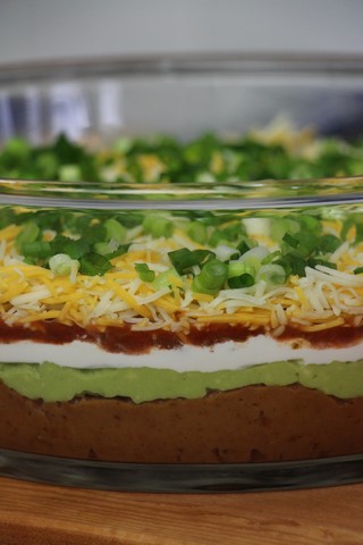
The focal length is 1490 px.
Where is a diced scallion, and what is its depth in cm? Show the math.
Position in the image: (211, 277)
Endpoints: (197, 291), (224, 263)
Apparent span = sqrt((224 - 197)**2 + (291 - 263)**2) = 39 px
True span ~ 1.2 cm
Distance = focal length * true span / apparent span = 1490 * 1.2 / 39 = 45.8 cm
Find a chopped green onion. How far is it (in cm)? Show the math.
Position in the image: (187, 258)
Endpoints: (171, 262), (212, 253)
Apparent span = sqrt((212 - 171)**2 + (262 - 253)**2) = 42 px
True span ~ 1.3 cm
Distance = focal length * true span / apparent span = 1490 * 1.3 / 42 = 46.1 cm
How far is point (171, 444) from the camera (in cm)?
47.8
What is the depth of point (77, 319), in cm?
46.5
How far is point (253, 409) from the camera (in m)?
0.472
